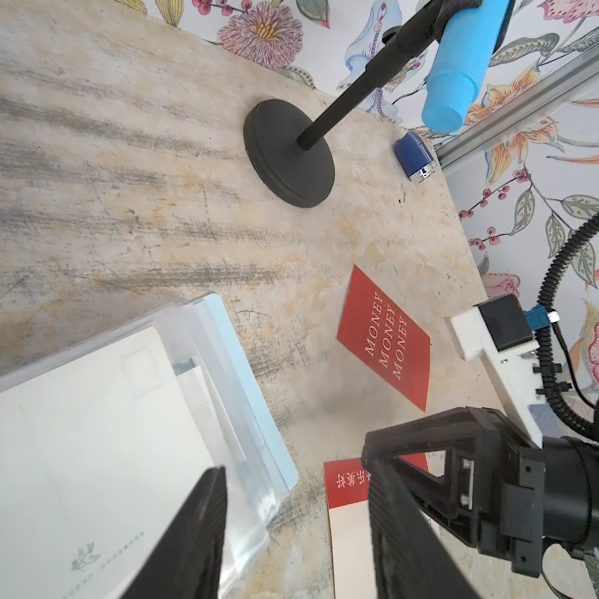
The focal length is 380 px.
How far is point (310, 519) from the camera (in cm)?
27.8
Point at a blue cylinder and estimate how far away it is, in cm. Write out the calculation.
Position in the image: (454, 82)
Endpoints: (445, 26), (495, 44)
Size in the image = √((495 - 445)² + (44 - 26)²) = 53 px
Actual size ≈ 3.1 cm
Distance from the camera = focal length × actual size / size in the image = 380 × 3.1 / 53 = 22.2 cm
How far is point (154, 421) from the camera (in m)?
0.20
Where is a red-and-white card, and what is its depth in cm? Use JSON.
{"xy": [379, 333], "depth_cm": 40.3}
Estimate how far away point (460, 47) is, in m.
0.22
